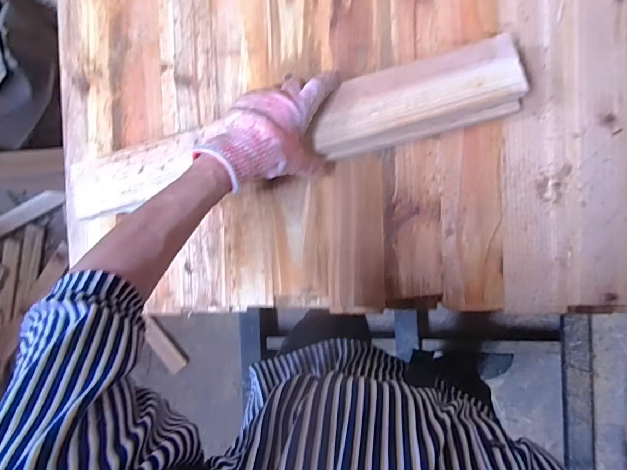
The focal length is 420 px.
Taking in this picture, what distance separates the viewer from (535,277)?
50.9 cm

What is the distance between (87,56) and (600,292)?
0.716 meters

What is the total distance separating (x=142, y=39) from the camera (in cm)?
56.1

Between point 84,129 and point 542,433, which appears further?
point 542,433

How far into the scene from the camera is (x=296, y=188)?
540 millimetres

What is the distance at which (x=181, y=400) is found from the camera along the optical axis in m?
1.419

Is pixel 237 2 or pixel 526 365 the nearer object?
pixel 237 2

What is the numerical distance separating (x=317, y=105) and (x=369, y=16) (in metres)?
0.158

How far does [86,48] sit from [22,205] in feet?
3.895

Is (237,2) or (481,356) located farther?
(481,356)

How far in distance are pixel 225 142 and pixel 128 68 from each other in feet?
0.827

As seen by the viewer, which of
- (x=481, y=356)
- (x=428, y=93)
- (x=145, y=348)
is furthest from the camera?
(x=145, y=348)

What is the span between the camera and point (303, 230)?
539mm

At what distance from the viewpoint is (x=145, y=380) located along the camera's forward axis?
1.449 meters

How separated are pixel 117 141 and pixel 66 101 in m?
0.094

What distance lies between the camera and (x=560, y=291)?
1.654 feet

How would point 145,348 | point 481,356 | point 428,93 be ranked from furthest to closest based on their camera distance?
point 145,348
point 481,356
point 428,93

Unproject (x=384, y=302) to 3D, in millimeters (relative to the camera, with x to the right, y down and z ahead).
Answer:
(90, 85, 535)

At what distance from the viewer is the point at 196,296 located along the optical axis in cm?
56.3

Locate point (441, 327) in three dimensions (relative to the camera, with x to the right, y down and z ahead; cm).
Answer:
(39.5, 28.4, 129.8)

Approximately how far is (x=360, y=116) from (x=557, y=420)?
49.69 inches

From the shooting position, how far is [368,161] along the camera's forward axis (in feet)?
1.734

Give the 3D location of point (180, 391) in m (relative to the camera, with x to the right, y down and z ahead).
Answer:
(-0.448, 0.529, 1.423)
